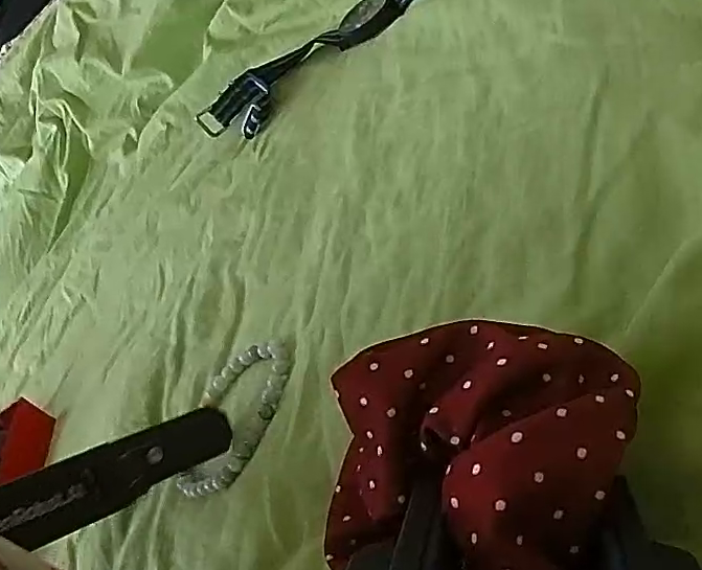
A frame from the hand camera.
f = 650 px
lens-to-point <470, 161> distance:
21.7 cm
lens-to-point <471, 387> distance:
10.3 cm
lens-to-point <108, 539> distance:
26.5 cm
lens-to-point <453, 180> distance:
21.8 cm
